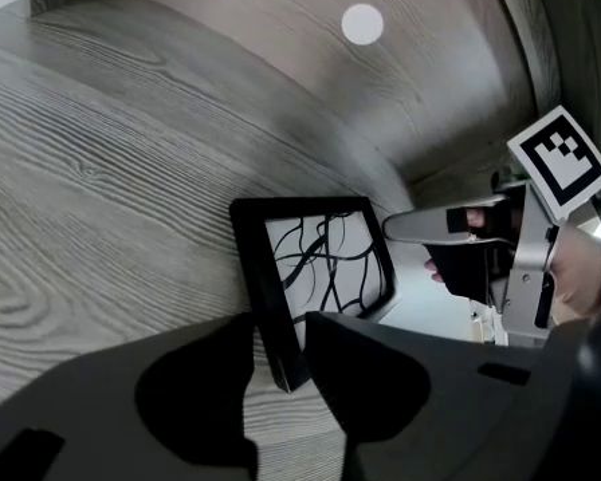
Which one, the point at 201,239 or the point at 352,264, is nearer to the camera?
the point at 201,239

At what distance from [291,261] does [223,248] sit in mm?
43

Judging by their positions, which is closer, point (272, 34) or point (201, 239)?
point (201, 239)

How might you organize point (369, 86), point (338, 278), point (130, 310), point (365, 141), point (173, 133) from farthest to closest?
point (365, 141) > point (369, 86) > point (338, 278) > point (173, 133) > point (130, 310)

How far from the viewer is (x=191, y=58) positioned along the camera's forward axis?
0.403 feet

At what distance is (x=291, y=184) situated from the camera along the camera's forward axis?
0.528ft

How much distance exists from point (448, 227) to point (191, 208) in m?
0.182

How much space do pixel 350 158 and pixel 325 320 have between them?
0.214m

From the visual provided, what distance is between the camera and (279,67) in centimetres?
20.3

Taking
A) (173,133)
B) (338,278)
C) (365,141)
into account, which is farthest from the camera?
(365,141)

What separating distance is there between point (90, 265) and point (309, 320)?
0.108m

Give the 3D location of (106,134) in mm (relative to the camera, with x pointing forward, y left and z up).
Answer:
(74, 109, 58)

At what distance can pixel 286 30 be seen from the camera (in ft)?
0.525

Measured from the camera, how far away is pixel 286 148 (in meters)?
0.169

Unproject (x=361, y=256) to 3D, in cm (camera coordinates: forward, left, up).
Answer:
(17.9, -5.4, -1.5)

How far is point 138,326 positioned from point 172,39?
239 millimetres

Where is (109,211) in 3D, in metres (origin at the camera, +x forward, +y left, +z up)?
(0.074, 0.094, 0.012)

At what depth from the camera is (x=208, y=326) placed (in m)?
0.073

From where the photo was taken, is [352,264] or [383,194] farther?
[383,194]

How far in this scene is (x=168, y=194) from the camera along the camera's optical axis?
0.096m

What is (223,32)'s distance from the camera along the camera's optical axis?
0.512 feet

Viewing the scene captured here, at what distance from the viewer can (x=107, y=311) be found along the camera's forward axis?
67 mm

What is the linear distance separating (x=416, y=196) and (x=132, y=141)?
44.6 centimetres
